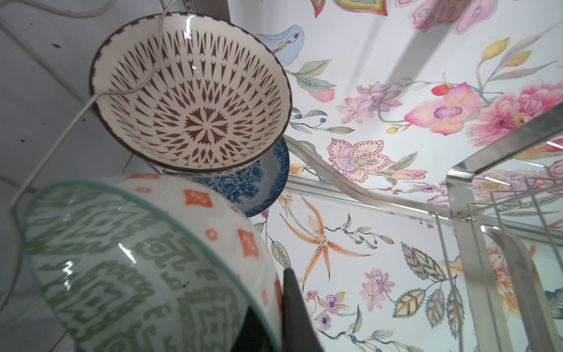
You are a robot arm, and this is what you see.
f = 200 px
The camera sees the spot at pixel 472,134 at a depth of 34 cm.
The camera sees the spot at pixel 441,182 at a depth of 47 cm.
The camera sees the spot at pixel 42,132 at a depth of 11 cm.
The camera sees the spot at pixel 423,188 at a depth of 50 cm.
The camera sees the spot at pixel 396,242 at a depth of 54 cm.
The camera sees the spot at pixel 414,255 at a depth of 53 cm.
